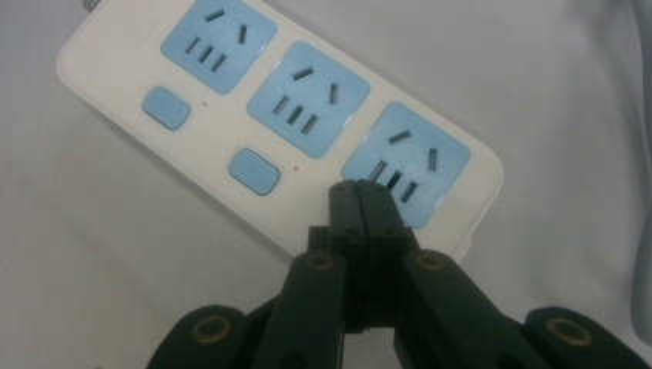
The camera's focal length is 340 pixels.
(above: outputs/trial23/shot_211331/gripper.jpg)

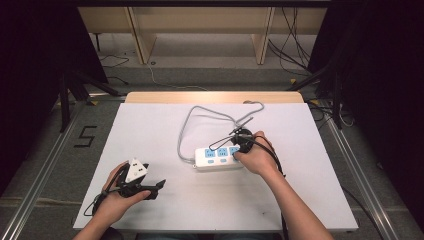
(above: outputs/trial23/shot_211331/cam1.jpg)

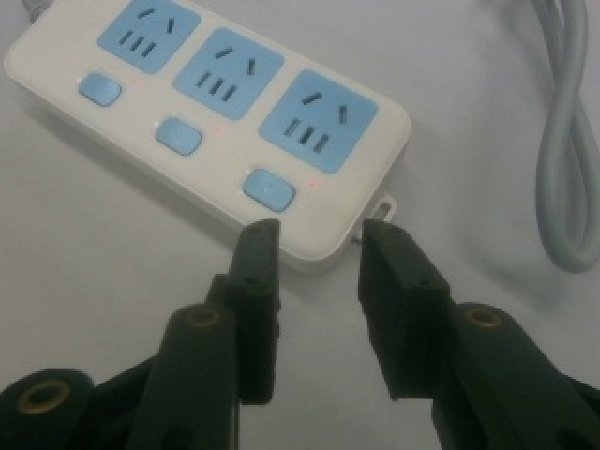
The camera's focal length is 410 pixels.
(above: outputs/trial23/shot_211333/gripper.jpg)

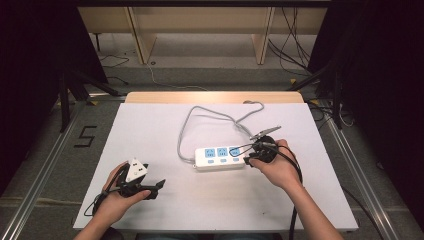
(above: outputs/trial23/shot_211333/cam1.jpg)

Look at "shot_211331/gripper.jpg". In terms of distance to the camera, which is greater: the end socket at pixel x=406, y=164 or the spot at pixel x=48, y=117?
The spot at pixel x=48, y=117.
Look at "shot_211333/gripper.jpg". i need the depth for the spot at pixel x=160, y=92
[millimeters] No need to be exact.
160 mm.
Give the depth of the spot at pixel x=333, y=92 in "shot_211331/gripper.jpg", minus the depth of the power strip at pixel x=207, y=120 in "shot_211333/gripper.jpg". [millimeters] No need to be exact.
-34 mm.
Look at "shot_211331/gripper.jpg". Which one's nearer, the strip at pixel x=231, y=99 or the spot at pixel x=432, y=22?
The strip at pixel x=231, y=99.
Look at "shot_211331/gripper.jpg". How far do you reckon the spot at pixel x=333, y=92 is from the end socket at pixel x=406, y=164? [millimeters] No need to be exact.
37 mm.
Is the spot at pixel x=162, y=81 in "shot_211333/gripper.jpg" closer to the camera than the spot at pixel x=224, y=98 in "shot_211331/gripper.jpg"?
Nope.
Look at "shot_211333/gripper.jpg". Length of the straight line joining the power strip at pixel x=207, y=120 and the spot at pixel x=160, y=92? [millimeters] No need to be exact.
24 mm.
